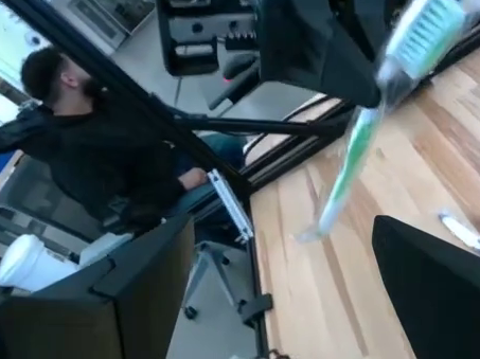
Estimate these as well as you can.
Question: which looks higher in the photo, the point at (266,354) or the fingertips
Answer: the fingertips

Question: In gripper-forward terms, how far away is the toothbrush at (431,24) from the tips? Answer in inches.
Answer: roughly 1.4 inches

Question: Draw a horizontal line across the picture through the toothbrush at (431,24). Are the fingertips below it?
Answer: yes

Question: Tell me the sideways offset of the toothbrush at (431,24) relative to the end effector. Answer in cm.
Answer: right by 5.3 centimeters

